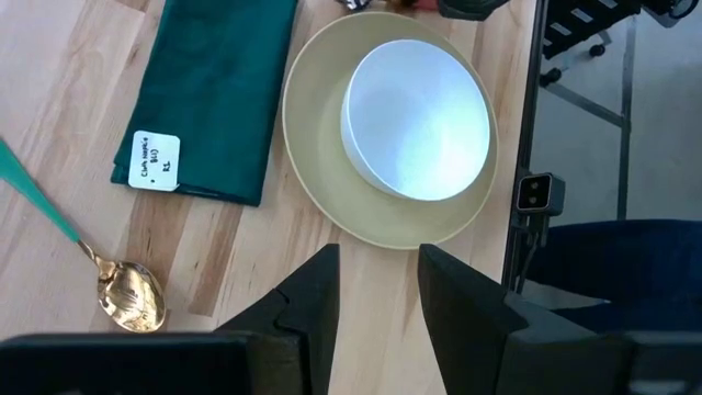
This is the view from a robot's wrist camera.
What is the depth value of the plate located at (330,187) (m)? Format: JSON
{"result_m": 0.356}
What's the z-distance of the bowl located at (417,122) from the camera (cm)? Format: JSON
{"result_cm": 40.4}
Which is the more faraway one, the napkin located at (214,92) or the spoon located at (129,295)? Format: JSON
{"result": "napkin"}
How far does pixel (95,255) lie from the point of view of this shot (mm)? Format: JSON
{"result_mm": 285}
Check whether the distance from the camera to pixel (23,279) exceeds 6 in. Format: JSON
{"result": true}
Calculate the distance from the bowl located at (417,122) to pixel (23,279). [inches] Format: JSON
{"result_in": 15.0}
